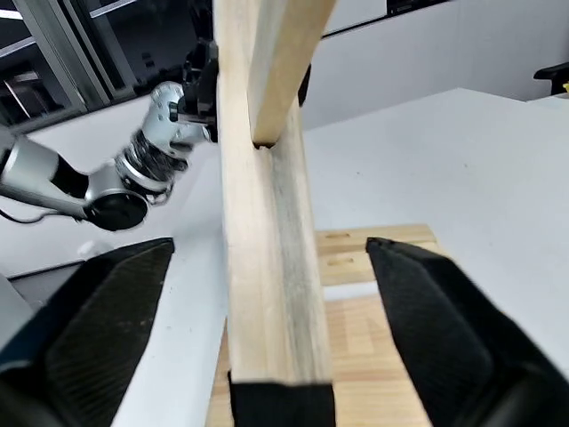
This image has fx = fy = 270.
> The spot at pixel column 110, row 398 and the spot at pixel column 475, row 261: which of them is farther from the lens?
the spot at pixel column 475, row 261
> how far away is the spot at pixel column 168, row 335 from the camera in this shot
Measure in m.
0.315 metres
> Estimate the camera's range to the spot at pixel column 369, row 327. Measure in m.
0.236 metres
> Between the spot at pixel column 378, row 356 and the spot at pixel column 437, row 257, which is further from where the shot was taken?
the spot at pixel column 378, row 356
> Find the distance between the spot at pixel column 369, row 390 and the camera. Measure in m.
0.196 metres
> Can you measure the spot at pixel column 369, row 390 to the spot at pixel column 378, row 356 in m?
0.027 metres
